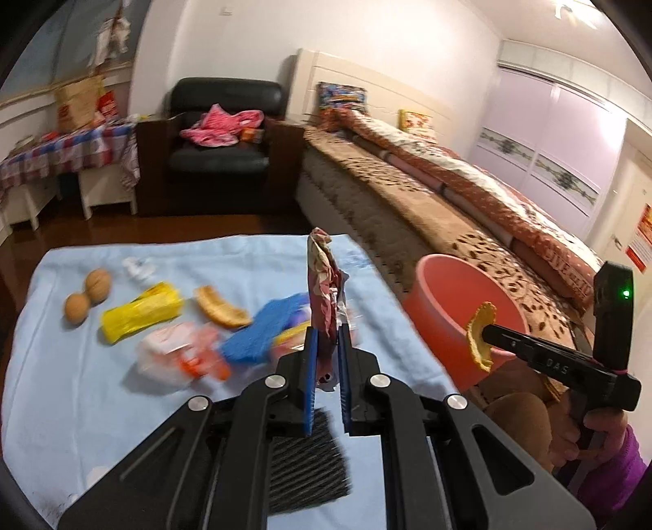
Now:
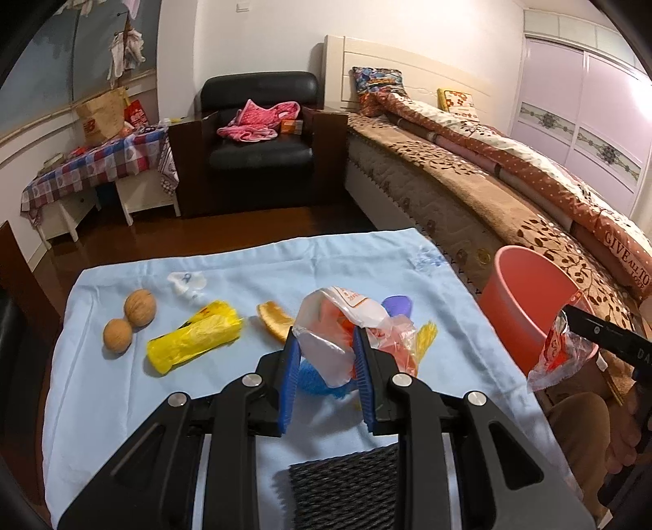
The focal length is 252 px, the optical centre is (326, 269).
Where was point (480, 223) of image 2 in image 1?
[417, 236]
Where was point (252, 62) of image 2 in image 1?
[225, 67]
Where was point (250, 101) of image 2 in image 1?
[216, 105]
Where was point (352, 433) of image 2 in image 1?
hidden
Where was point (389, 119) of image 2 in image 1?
[346, 135]
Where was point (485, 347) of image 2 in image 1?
[401, 338]
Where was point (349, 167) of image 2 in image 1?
[301, 179]
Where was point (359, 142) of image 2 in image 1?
[313, 156]
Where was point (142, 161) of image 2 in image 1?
[106, 154]
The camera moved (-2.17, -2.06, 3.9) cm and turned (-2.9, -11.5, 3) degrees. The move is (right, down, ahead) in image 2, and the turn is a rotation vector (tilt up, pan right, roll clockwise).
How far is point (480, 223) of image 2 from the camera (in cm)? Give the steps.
Match in image 1: (417, 236)
Lens distortion: too large to triangulate
Estimated depth ≈ 51.7 cm
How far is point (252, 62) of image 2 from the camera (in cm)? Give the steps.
Match in image 1: (225, 67)
Lens distortion: too large to triangulate
Estimated depth ≈ 124.6 cm
